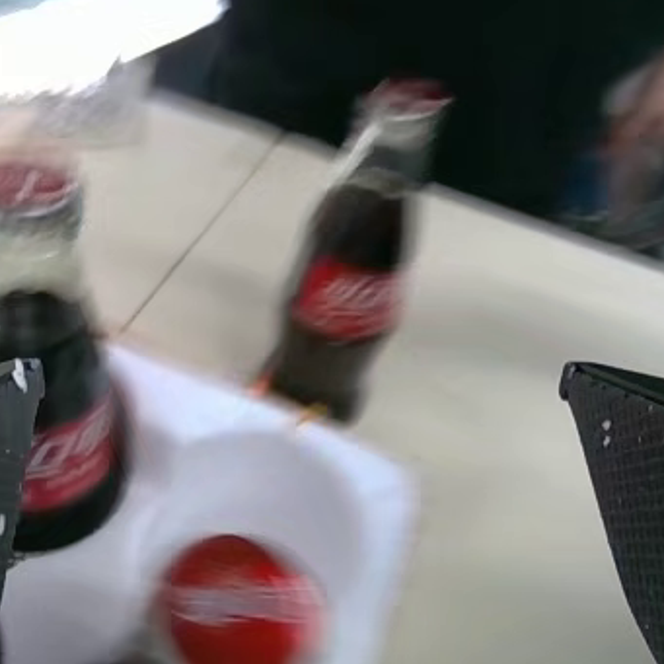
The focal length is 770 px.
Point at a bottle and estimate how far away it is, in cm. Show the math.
Position in the image: (343, 296)
Edge pixels: (307, 226), (409, 259)
Size in pixels = √((409 - 307)² + (259 - 226)²) = 107 px
Real size ≈ 4.5 cm
Distance = focal length · real size / size in pixels = 770 · 4.5 / 107 = 32.4 cm
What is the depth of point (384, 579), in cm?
21.5
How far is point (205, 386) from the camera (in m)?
0.255
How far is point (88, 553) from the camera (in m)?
0.222
